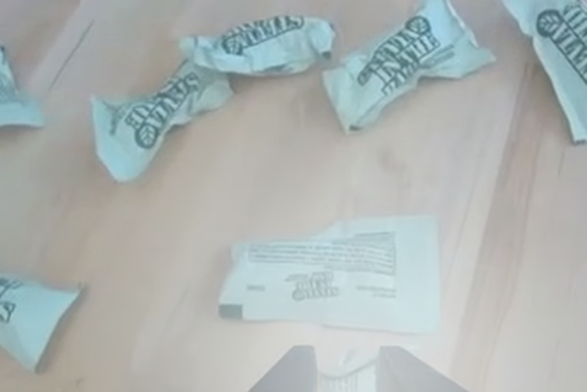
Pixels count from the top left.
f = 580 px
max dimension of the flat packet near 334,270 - 0.060 metres
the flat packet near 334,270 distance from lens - 0.162 metres
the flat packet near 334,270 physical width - 0.029 metres
